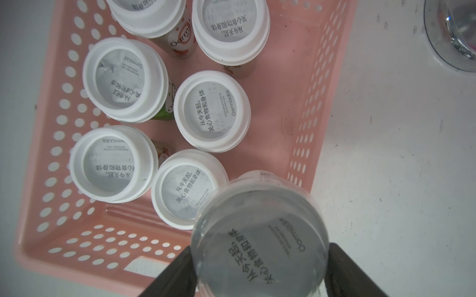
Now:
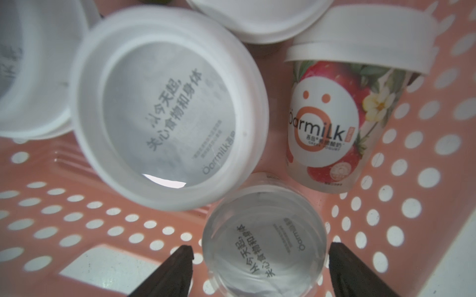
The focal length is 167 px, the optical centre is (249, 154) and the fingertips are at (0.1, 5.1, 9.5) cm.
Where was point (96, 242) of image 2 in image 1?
[138, 255]
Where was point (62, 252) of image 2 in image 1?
[122, 260]
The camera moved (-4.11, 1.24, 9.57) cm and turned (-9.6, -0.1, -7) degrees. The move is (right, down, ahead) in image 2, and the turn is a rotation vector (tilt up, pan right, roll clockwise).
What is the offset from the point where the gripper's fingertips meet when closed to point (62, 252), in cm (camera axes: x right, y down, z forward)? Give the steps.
In image 1: (122, 260)
Lens distortion: small
Corrected for the turn = (122, 260) rotated by (9.6, 0.1, 7) degrees = (123, 210)
Shift in x = 123 - 62 = 61 px
Pixels from centre = 123 - 249 = -126 px
Depth = (focal length · move right - pixels from centre · move ahead) / shift = (167 · (-4.11) - (-126) · 9.57) / 61 = (-686.37 - (-1205.82)) / 61 = 519.45 / 61 = 8.5 cm
Right of the camera ≈ -9.6 cm
Down from the camera ≈ 4.7 cm
From the fingertips = (right, down, depth) - fingertips = (-9.6, 4.7, 8.5) - (0.1, 5.1, 9.5) = (-9.7, -0.4, -1.0) cm
Between the fingers? no
